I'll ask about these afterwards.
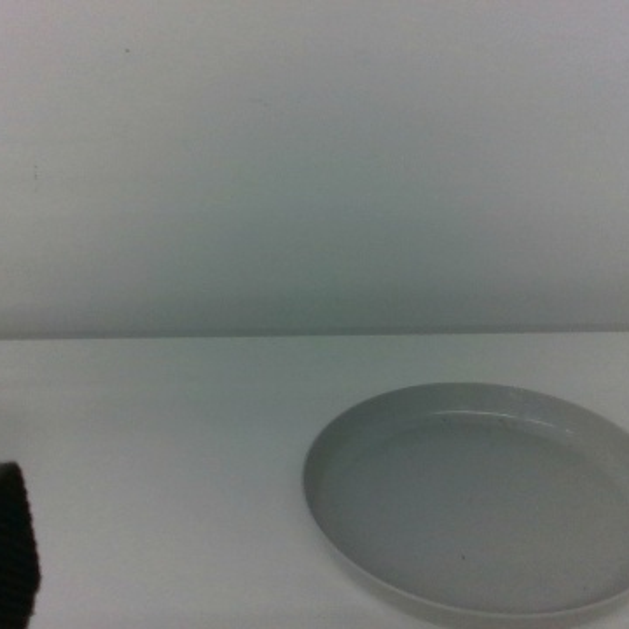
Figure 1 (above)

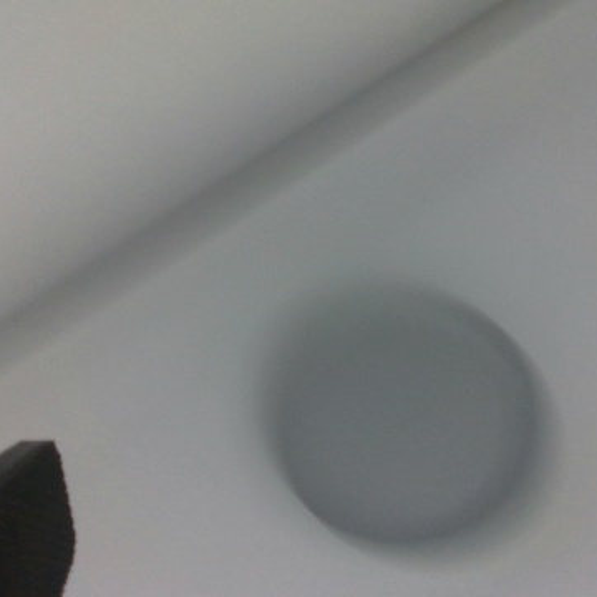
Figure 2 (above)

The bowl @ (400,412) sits 0.536 metres from the camera.
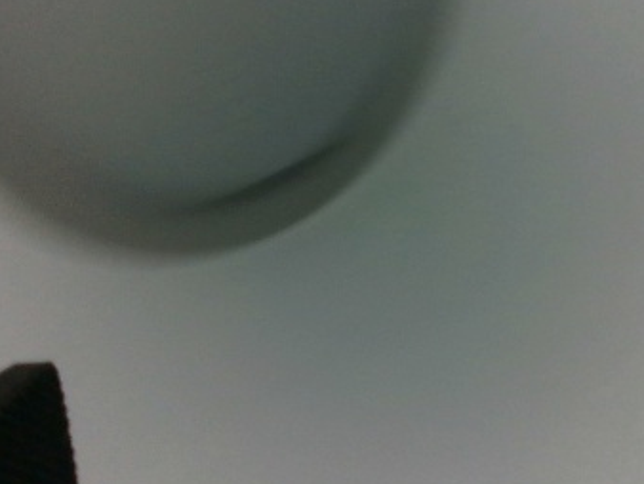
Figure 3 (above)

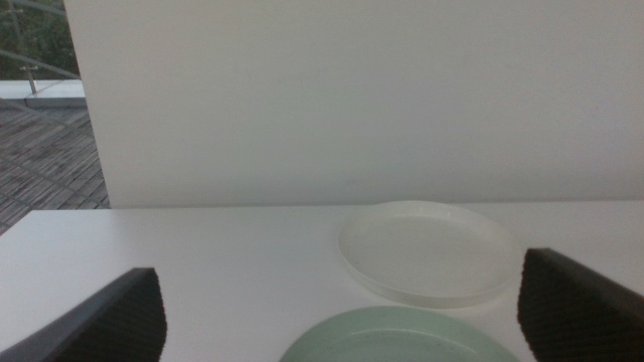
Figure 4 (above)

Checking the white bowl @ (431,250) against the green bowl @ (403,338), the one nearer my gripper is the green bowl.
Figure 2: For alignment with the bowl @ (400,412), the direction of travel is right.
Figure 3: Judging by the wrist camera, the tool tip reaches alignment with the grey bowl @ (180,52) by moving up.
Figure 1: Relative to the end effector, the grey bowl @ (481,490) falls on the right.
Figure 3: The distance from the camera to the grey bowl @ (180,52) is 0.311 metres.
